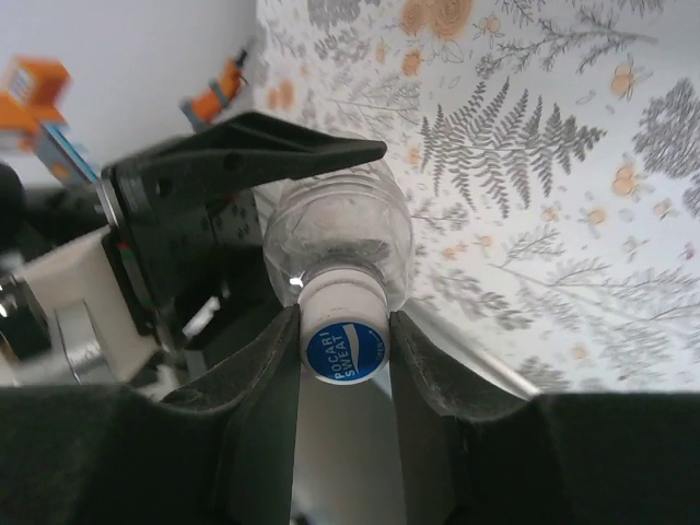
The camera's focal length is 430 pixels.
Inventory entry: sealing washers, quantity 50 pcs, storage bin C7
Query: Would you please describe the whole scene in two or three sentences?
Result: Two dark gripper fingers are at the bottom of the view, with the capped end of a clear bottle between them. Another black mechanical device reaches in from the left, near some blurry orange parts. Behind them is a pale surface printed with ferns, sprigs and orange flowers or fruit.
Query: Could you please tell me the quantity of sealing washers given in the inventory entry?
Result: The quantity of sealing washers listed is 50 pcs.
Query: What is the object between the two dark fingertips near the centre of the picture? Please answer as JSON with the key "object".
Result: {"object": "white bottle cap with a blue circular label"}
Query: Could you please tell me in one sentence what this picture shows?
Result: A close-up view from a gripper shows a clear plastic bottle with its cap between two dark fingers, above a surface with a botanical print.
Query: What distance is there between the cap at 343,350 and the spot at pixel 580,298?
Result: roughly 0.227 m
